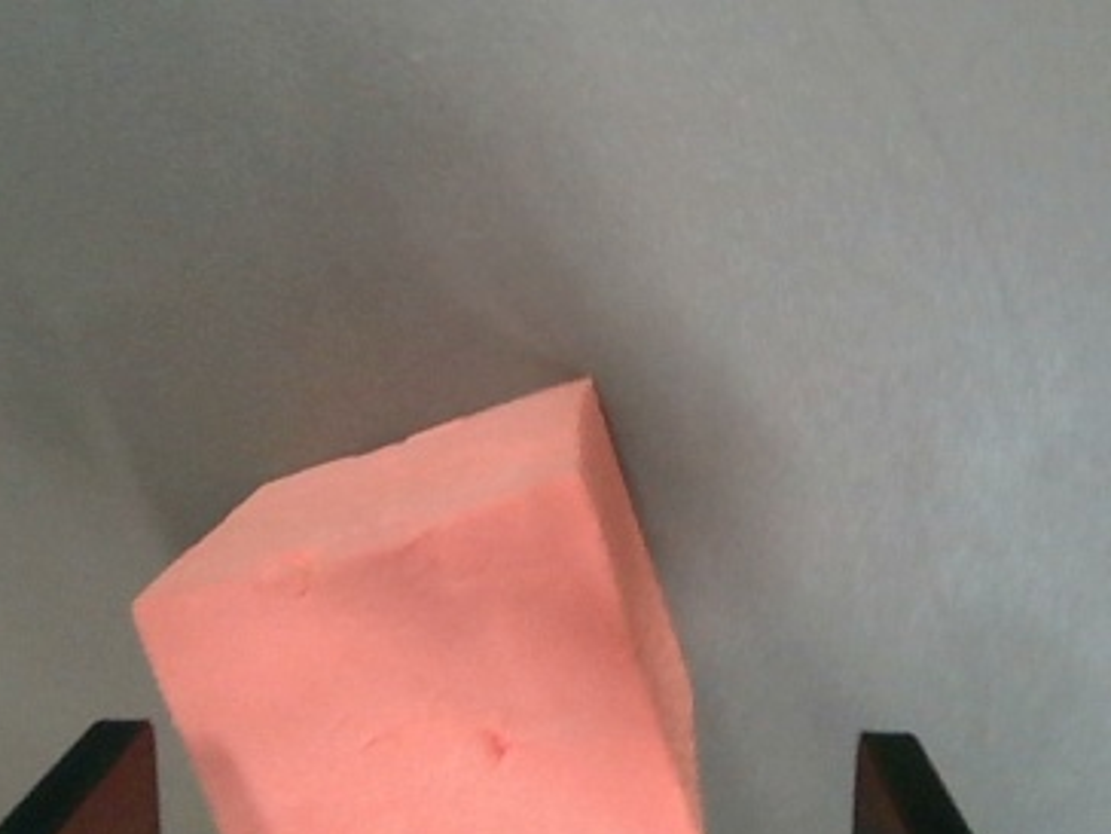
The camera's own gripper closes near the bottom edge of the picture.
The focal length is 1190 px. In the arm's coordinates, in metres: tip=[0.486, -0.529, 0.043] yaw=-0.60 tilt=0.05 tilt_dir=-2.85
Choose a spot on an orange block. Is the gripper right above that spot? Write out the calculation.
Orange block: pixel (425, 710)
Going straight down, the gripper lands at: (509, 799)
Gap right in the picture: about -0.010 m
Gap up in the picture: about 0.018 m
Picture right, in the arm's axes = (cos(yaw), sin(yaw)) = (cos(-0.60), sin(-0.60)) = (0.825, -0.565)
Picture up, in the arm's axes = (-sin(yaw), cos(yaw)) = (0.565, 0.825)
Move = gap right * picture right + gap up * picture up = -0.010 * (0.825, -0.565) + 0.018 * (0.565, 0.825) = (0.002, 0.020) m
Target = tip + move = (0.486, -0.529) + (0.002, 0.020) = (0.488, -0.509) m
Length of the move = sqrt(0.002^2 + 0.020^2) = 0.02010 m
Lined up (within 0.02 m)? 0.02010 >= 0.02, so no
